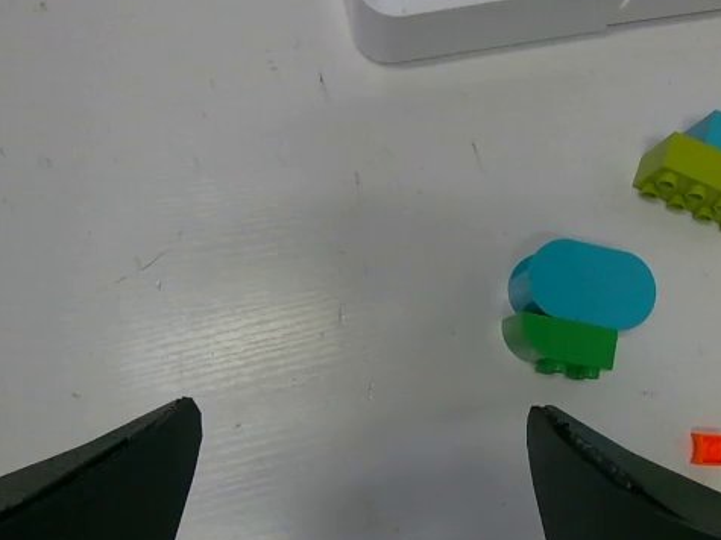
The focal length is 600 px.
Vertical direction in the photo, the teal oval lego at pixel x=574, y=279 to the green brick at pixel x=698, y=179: up.
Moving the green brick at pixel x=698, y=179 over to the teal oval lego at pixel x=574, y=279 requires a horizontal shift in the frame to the left.
